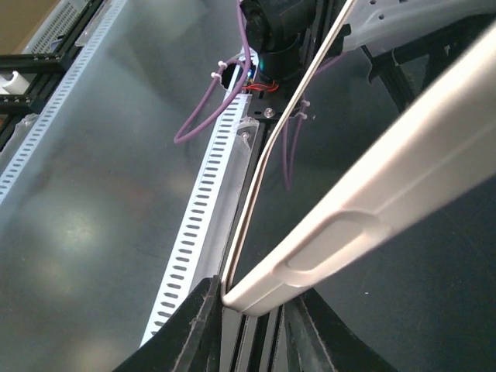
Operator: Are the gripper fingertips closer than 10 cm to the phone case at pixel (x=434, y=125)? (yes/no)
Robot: yes
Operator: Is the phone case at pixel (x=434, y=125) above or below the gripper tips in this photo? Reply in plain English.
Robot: In the photo, the phone case at pixel (x=434, y=125) is above the gripper tips.
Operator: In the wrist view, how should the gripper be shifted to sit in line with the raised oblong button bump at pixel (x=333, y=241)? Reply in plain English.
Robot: The in-plane displacement between the gripper axis and the raised oblong button bump at pixel (x=333, y=241) amounts to 1.3 cm to the right and 4.0 cm up.
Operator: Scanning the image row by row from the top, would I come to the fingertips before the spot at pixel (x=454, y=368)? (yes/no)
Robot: Yes.
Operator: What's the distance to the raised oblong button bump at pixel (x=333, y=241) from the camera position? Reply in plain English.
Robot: In this image, the depth of the raised oblong button bump at pixel (x=333, y=241) is roughly 5.4 cm.
